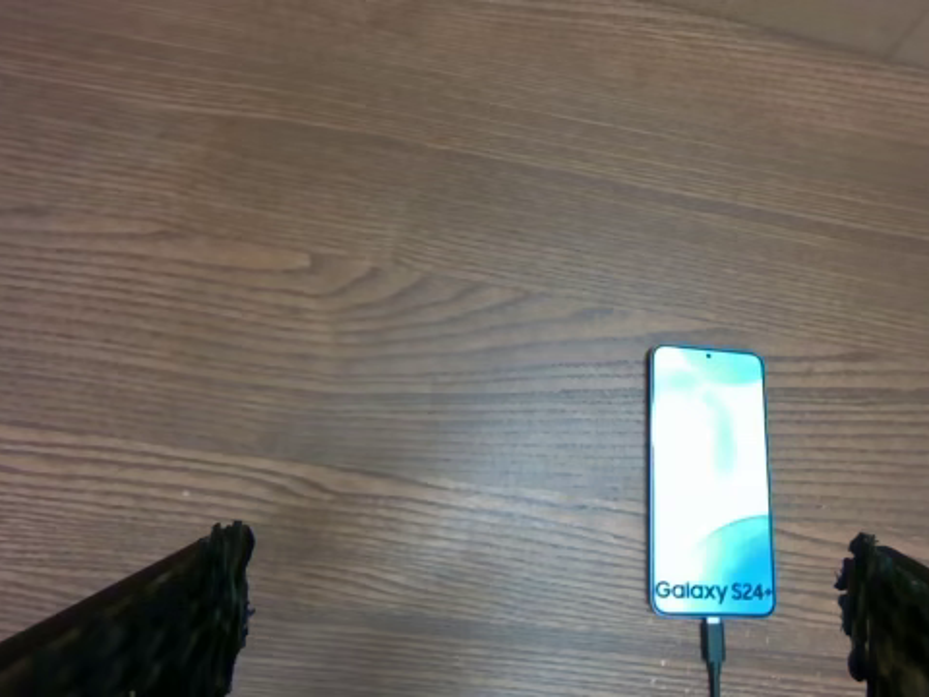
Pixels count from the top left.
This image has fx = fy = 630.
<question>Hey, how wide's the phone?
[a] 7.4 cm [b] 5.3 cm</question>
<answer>a</answer>
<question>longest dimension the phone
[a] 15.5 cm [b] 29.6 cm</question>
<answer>a</answer>
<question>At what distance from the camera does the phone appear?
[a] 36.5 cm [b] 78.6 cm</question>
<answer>a</answer>
